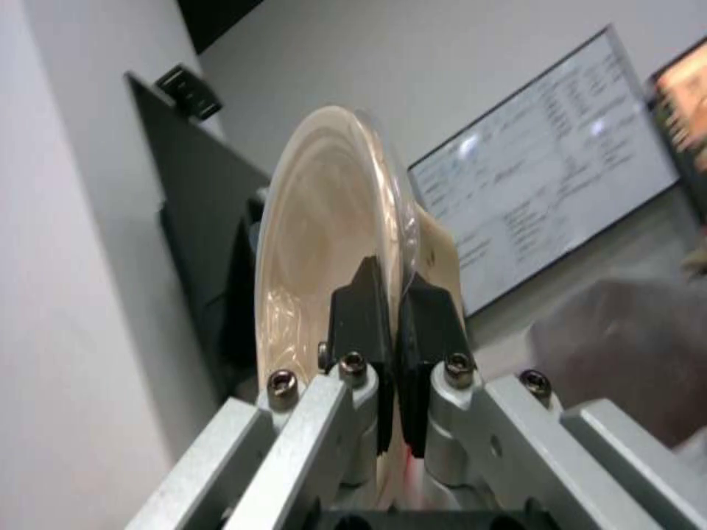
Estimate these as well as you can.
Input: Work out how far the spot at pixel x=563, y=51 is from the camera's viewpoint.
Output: 2.375m
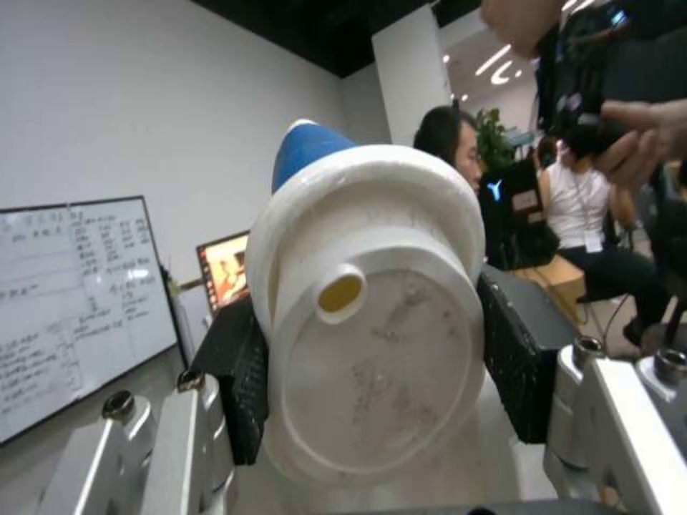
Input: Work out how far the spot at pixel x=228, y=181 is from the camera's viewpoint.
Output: 3.493m
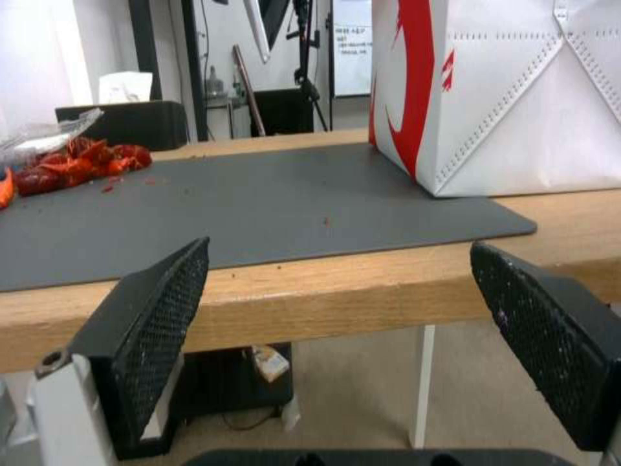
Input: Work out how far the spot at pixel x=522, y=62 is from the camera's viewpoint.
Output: 0.236m
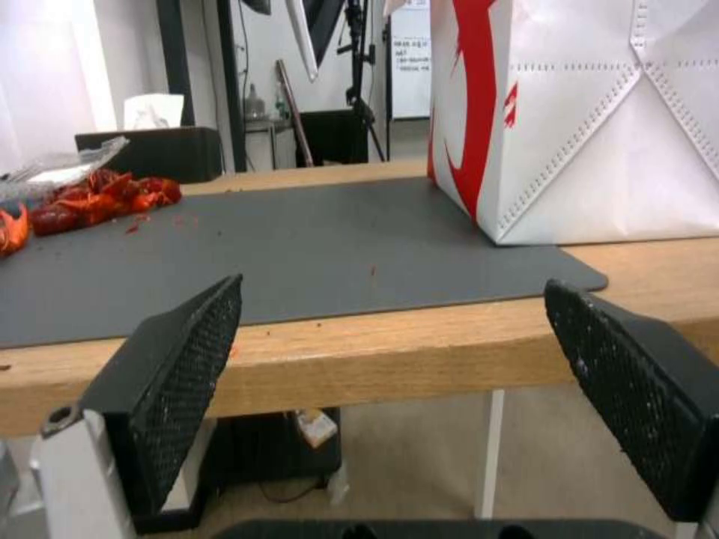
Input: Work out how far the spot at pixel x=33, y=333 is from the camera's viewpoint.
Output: 0.208m
